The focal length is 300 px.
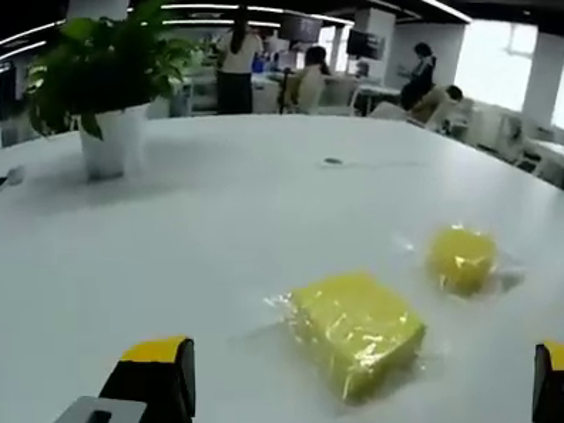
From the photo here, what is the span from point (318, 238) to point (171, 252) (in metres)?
0.182

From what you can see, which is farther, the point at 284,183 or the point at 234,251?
the point at 284,183

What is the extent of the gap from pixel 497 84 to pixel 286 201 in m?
4.984

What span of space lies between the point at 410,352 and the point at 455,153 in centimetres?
85.3

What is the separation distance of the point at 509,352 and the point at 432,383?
9.2 centimetres

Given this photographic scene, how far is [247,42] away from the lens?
2.433 metres

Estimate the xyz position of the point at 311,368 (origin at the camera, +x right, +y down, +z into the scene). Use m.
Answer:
(0.016, 0.121, 0.211)

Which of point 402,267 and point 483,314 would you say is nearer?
point 483,314

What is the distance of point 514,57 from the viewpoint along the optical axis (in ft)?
10.449

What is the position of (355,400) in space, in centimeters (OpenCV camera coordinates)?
(4.4, 13.8, 18.3)

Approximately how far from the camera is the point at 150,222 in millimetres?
384

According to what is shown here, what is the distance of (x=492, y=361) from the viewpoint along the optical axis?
7.69 inches

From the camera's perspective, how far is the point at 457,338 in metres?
0.226

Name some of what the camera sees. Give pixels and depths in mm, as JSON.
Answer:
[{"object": "round block", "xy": [463, 258], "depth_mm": 292}, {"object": "wrapped yellow blocks", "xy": [352, 331], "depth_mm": 198}]

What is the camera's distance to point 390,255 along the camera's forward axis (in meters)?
0.347

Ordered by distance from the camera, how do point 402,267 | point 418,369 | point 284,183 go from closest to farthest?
point 418,369, point 402,267, point 284,183

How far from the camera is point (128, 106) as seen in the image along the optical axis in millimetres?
480

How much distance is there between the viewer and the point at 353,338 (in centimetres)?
19.2
